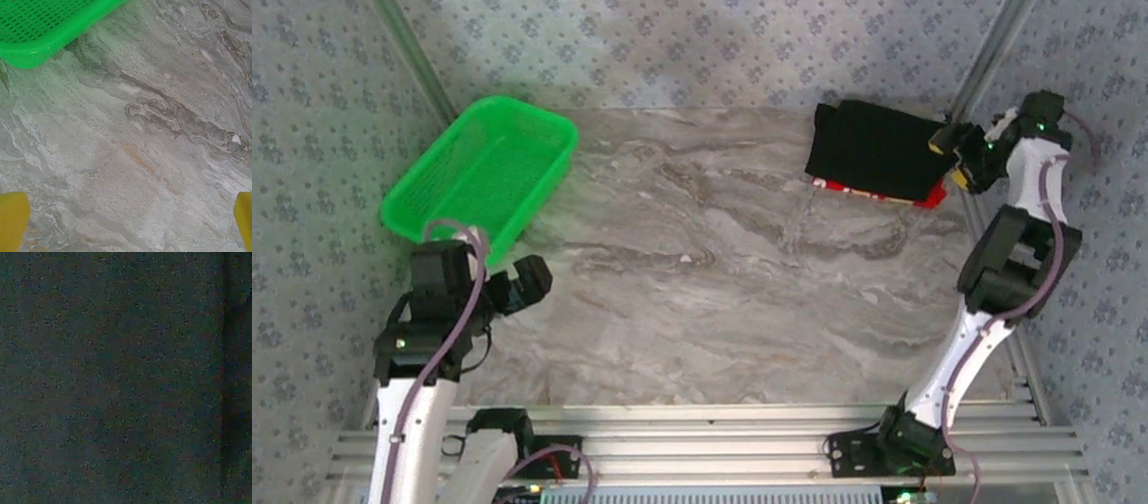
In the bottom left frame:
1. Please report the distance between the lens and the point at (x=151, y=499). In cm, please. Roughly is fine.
17 centimetres.
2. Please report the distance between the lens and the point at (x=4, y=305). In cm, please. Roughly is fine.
21 centimetres.
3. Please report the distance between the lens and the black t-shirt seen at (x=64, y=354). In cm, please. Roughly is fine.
19 centimetres.
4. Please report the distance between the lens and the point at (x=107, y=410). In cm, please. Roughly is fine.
18 centimetres.
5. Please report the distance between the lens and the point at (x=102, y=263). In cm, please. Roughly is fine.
18 centimetres.
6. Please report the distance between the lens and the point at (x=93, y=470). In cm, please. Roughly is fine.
18 centimetres.
